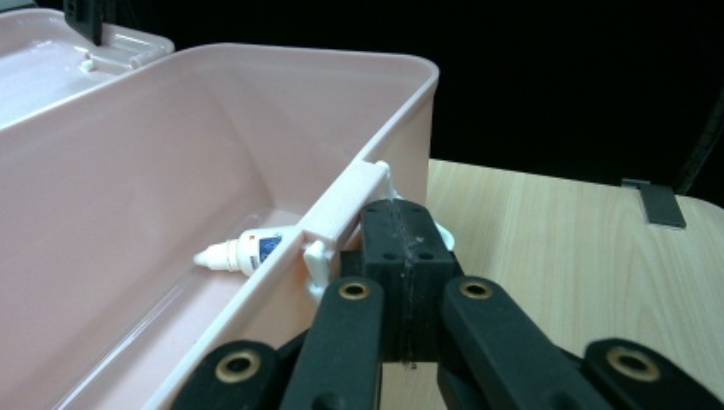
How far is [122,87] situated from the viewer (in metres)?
0.20

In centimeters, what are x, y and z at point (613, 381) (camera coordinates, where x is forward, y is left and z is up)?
(4.9, -3.4, -2.4)

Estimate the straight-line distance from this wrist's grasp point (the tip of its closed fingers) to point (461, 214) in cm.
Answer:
18.0

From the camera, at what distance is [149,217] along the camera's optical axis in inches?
8.65

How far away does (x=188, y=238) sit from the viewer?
247 mm

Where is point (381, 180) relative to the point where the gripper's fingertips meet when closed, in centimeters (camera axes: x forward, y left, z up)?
(-1.6, 0.5, 0.8)

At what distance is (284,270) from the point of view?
76 mm

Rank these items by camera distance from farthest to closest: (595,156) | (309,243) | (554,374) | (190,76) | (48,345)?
(595,156)
(190,76)
(48,345)
(309,243)
(554,374)

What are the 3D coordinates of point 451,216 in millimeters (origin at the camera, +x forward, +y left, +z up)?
(279, -68, -8)

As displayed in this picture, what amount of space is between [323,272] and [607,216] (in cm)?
26.1

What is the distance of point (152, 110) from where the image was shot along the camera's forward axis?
211 mm

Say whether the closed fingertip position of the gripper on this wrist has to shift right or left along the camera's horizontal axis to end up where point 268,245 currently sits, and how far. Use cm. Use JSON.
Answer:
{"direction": "left", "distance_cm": 6.6}

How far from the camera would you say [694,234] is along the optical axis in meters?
0.24

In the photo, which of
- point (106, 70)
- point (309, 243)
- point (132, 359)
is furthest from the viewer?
point (106, 70)

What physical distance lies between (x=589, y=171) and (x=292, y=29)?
1.927 ft

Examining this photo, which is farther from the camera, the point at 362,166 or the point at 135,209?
the point at 135,209

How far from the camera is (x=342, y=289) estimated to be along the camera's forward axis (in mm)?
67

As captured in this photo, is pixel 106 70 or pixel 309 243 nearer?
pixel 309 243

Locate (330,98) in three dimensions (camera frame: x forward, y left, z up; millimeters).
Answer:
(212, 18, 61)

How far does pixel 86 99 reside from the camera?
18.1cm

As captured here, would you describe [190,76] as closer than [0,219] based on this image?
No

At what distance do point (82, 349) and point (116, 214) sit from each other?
0.241 ft

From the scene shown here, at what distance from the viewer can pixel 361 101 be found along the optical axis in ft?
0.67

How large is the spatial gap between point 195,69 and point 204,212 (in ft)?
0.31

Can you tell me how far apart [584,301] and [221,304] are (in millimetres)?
216

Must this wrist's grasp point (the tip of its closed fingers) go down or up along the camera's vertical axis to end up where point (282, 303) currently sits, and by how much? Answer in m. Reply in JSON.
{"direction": "down", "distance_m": 0.019}

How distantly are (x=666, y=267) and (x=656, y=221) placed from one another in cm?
4.2
